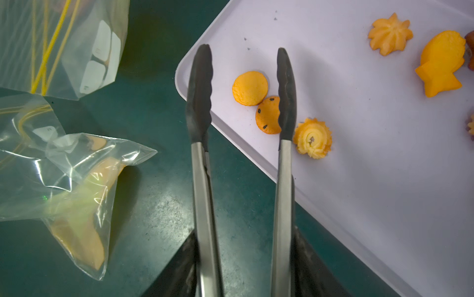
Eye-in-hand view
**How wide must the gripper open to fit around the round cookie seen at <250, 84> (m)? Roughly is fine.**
0.04

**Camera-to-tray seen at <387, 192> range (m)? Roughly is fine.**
0.17

